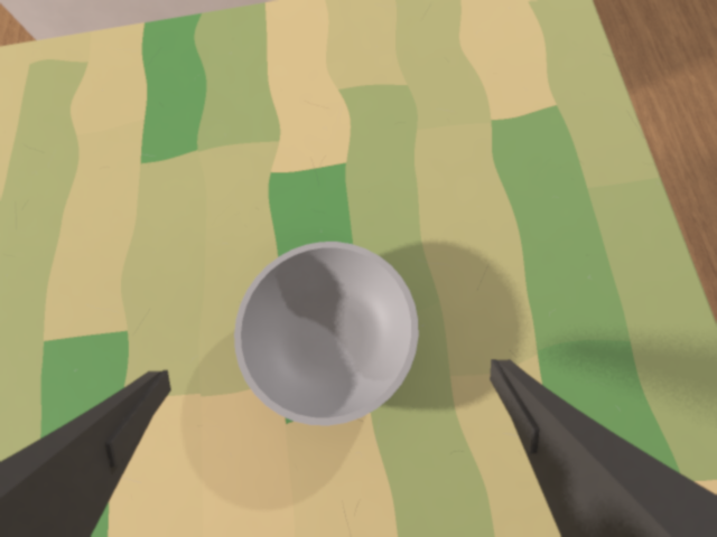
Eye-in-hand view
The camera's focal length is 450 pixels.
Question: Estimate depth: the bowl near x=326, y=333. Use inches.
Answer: 8.6in

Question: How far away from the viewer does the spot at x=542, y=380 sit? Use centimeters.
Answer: 20.6cm

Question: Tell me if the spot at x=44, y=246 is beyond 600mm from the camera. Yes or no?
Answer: No

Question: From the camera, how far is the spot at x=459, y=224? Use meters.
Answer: 0.235m

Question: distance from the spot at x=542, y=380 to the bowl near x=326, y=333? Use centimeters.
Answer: 10.2cm

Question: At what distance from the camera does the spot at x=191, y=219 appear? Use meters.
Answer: 0.250m

